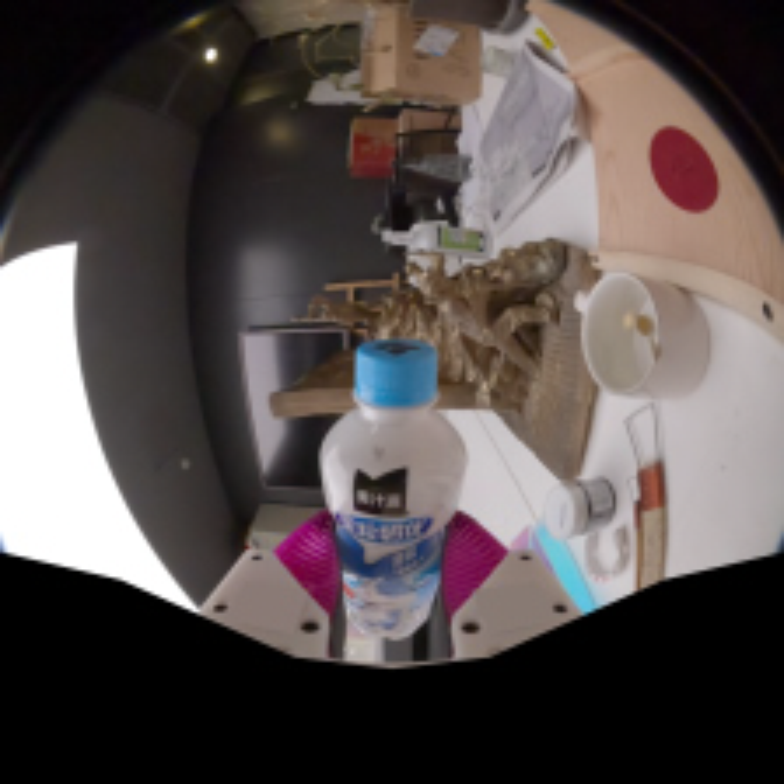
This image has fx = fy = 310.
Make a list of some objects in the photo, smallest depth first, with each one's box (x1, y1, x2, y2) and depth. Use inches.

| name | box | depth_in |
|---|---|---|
| small white jar | [546, 480, 616, 539] | 9.1 |
| clear tape roll | [584, 525, 630, 581] | 9.1 |
| brown wooden sculpture | [301, 238, 598, 480] | 12.7 |
| clear plastic bag | [402, 154, 472, 182] | 24.6 |
| cardboard box | [350, 116, 399, 178] | 57.3 |

